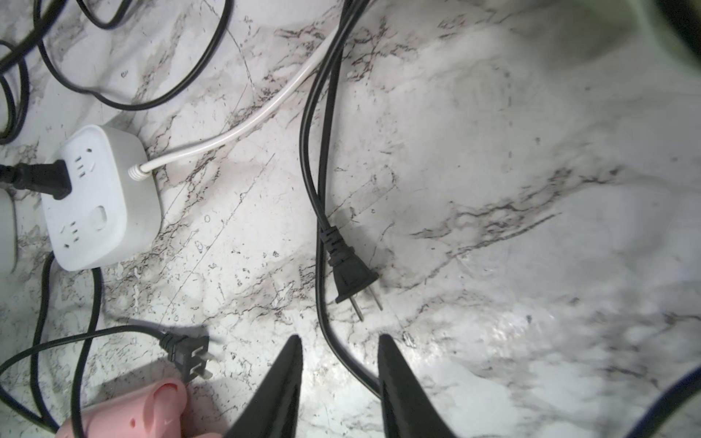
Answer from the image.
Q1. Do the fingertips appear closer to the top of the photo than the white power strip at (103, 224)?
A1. no

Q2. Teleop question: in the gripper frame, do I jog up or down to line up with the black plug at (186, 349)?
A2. down

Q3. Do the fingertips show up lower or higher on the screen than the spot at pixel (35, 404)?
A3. higher

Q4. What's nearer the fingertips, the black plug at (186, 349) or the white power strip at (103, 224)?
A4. the black plug

